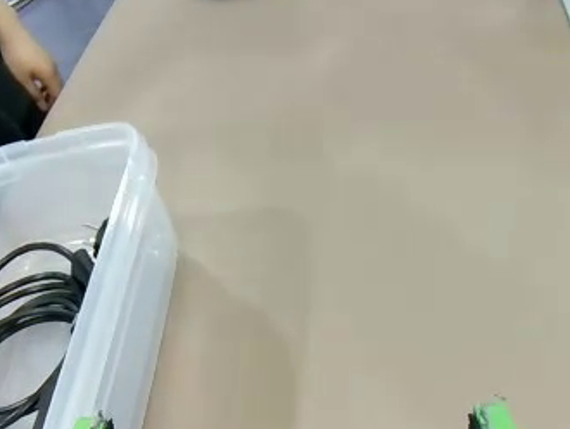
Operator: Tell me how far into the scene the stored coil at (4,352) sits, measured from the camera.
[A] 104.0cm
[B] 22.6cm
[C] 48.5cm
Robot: [C] 48.5cm
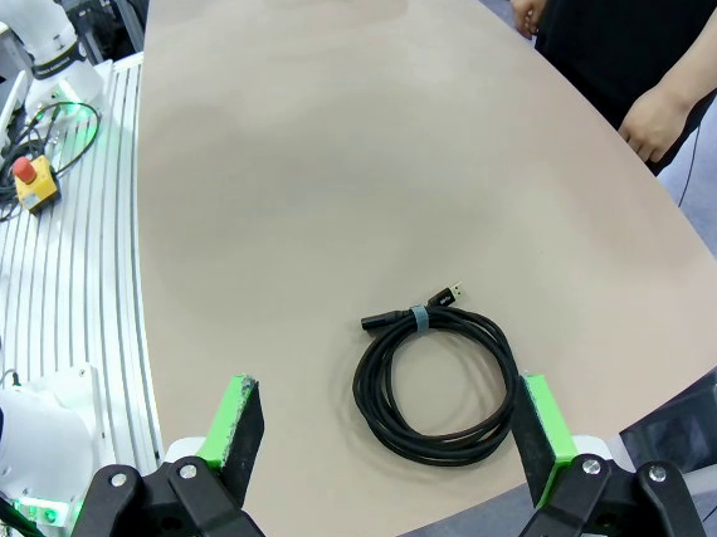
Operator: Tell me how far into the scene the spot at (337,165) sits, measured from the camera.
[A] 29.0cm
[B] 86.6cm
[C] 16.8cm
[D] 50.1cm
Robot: [D] 50.1cm
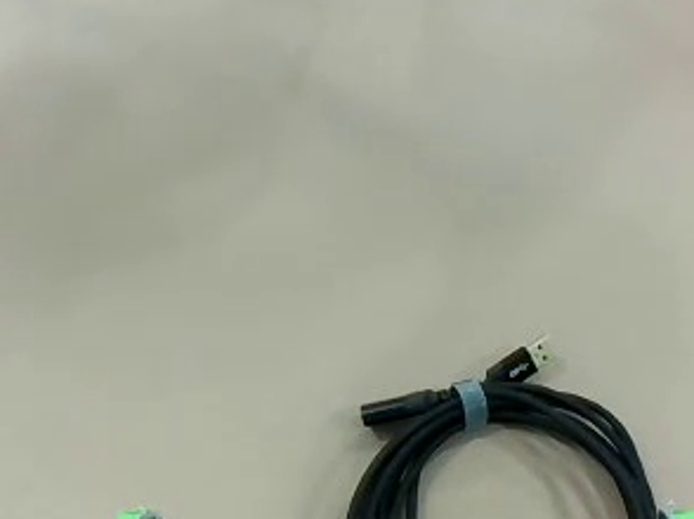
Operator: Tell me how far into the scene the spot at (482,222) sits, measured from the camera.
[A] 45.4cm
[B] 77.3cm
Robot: [A] 45.4cm
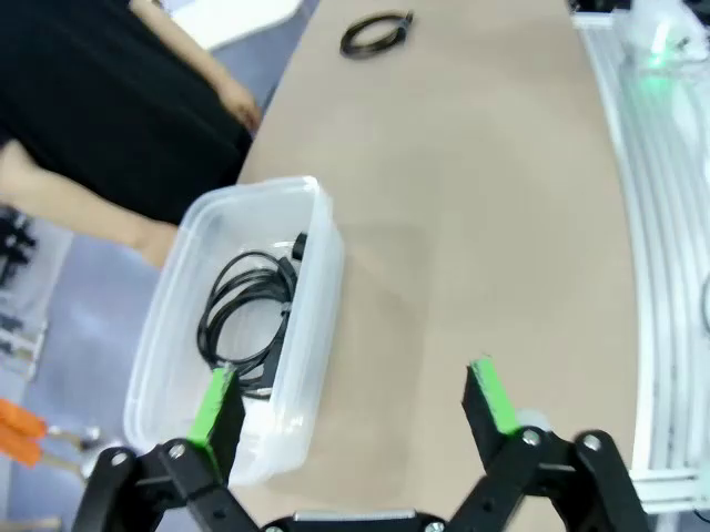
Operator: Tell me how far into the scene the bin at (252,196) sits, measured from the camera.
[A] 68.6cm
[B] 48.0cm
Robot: [B] 48.0cm
